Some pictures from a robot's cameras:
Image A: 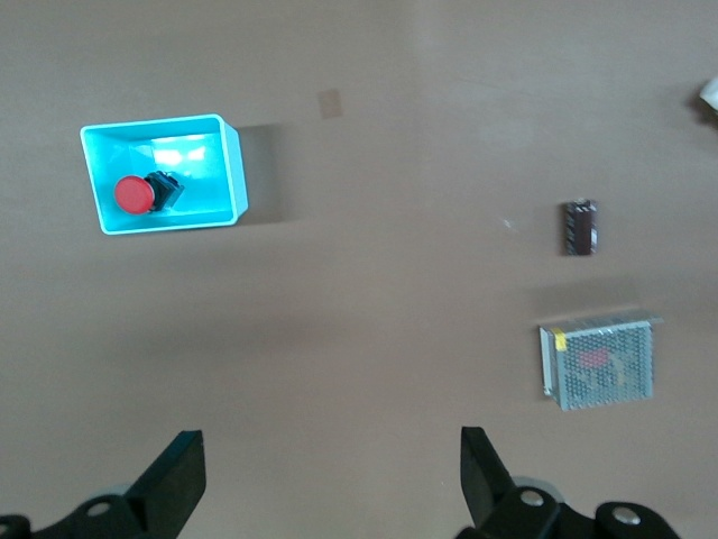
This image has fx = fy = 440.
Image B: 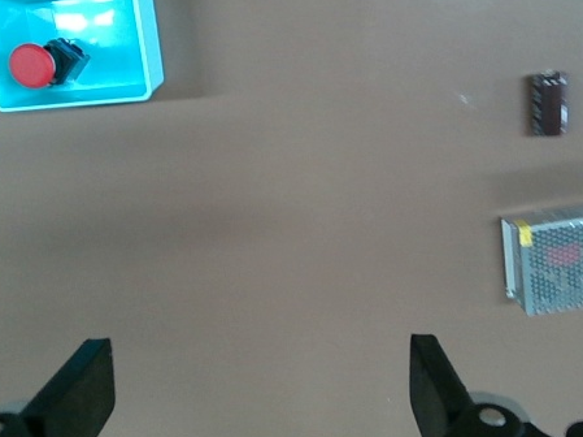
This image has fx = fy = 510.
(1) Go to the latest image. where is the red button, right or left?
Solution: left
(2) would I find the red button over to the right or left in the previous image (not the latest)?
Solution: left
